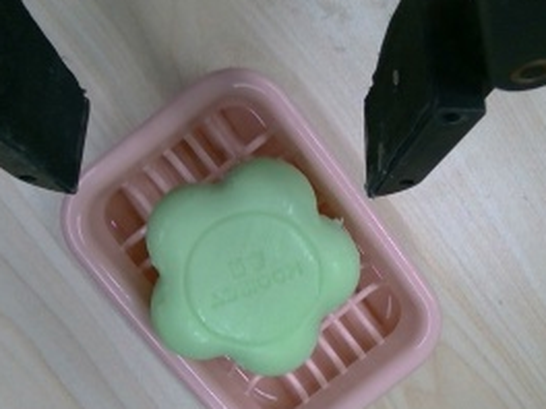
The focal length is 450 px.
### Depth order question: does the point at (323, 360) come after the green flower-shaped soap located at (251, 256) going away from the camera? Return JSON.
{"value": true}

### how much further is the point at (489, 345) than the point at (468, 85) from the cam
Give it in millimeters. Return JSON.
{"value_mm": 127}

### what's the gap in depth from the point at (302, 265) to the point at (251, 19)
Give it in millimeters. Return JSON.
{"value_mm": 41}

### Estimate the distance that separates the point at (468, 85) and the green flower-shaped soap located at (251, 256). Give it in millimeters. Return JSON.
{"value_mm": 76}

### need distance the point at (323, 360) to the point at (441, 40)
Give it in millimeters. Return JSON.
{"value_mm": 134}

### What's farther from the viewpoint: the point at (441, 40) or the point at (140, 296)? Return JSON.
{"value": "point at (140, 296)"}

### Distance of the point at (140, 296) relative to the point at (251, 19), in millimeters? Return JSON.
{"value_mm": 108}

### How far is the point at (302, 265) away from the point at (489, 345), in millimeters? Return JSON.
{"value_mm": 116}

